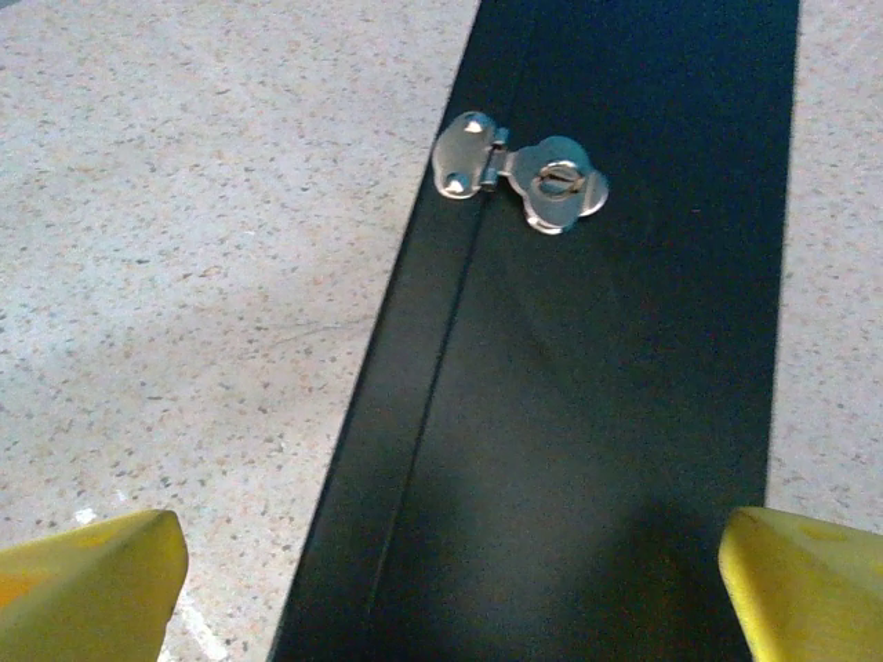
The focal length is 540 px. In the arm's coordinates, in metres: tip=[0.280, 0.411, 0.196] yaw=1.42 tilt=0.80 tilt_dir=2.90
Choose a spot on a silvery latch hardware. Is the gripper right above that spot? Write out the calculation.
Silvery latch hardware: pixel (556, 179)
Spot straight below the gripper: (418, 529)
Error right in the image ≈ 0.031 m
Error up in the image ≈ 0.088 m
Image right, in the arm's axes = (cos(yaw), sin(yaw)) = (cos(1.42), sin(1.42)) = (0.150, 0.989)
Image up, in the arm's axes = (-sin(yaw), cos(yaw)) = (-0.989, 0.150)
Move = error right × image right + error up × image up = 0.031 × (0.150, 0.989) + 0.088 × (-0.989, 0.150) = (-0.082, 0.044) m
Goal = tip + move = (0.280, 0.411) + (-0.082, 0.044) = (0.198, 0.455) m
Length of the move = √((-0.082)² + 0.044²) = 0.093 m
Lined up (within 0.02 m)? 0.093 ≥ 0.02, so no
